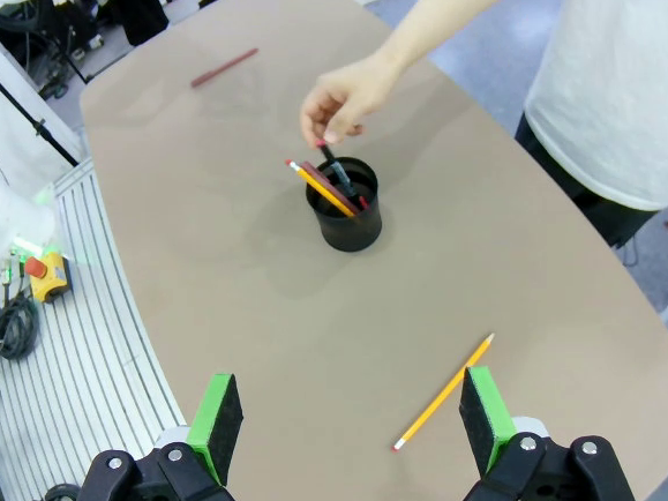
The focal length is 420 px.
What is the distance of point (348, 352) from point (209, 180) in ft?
1.112

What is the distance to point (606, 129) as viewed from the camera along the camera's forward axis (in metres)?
0.530

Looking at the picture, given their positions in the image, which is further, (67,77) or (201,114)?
(67,77)

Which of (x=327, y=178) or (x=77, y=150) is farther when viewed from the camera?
(x=77, y=150)

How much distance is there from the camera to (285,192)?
59.6 centimetres

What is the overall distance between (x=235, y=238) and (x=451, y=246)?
11.62 inches

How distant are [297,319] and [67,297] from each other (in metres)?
0.558

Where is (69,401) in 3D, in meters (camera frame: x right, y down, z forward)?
(-0.512, 0.287, 0.661)

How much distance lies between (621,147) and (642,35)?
0.646ft

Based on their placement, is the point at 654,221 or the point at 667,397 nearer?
the point at 667,397

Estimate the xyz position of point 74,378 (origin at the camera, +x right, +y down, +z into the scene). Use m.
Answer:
(-0.505, 0.243, 0.679)

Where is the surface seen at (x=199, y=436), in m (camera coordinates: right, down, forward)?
(-0.038, 0.052, 0.105)

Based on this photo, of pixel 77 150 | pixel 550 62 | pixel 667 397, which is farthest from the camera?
pixel 77 150

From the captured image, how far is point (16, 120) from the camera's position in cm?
144.5

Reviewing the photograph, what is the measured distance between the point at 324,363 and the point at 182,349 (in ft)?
0.640

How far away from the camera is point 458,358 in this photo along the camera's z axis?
0.475 meters

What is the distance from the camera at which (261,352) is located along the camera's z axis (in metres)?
0.513

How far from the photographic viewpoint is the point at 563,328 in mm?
465

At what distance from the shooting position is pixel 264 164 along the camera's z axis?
621mm

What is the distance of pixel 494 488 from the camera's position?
77 mm

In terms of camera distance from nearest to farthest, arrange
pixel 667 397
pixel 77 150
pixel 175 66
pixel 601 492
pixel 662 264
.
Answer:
pixel 601 492 → pixel 667 397 → pixel 175 66 → pixel 662 264 → pixel 77 150

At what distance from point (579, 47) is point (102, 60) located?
9.389 ft

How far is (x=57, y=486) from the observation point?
22.50 inches
